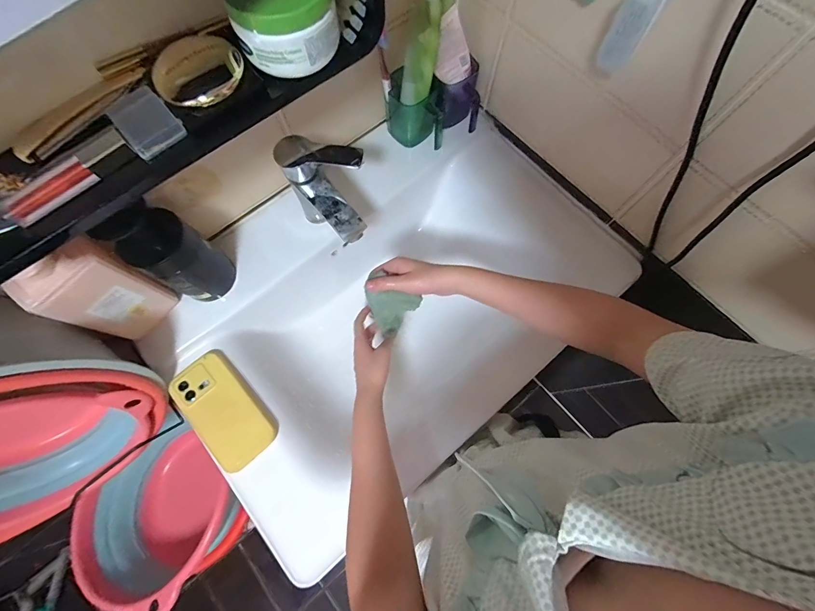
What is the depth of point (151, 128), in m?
0.308
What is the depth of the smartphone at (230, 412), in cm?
52.0
